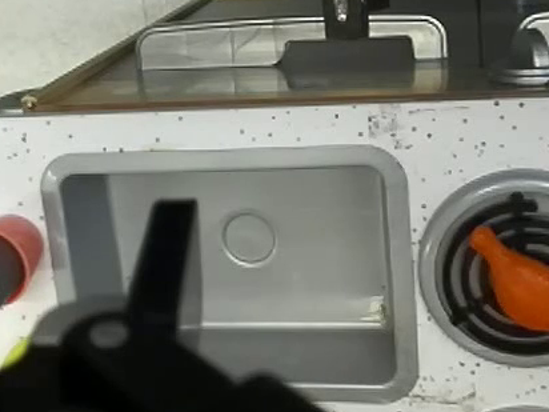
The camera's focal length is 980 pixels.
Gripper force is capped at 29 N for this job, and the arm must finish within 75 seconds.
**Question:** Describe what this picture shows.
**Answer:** A top-down view of a toy-like kitchen counter with an empty grey sink, a stove burner with an orange object on it, and a red cup-like object at the left edge.

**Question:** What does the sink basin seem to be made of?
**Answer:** Grey metal

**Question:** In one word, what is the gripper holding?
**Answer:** Nothing

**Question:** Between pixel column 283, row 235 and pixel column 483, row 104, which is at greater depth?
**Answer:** Pixel column 283, row 235

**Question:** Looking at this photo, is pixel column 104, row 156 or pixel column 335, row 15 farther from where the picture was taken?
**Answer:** Pixel column 104, row 156

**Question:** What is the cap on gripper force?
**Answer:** 29 N

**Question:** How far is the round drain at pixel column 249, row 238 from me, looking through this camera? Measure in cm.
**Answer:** 73.4 centimeters

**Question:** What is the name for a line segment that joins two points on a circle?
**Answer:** It is called a chord.

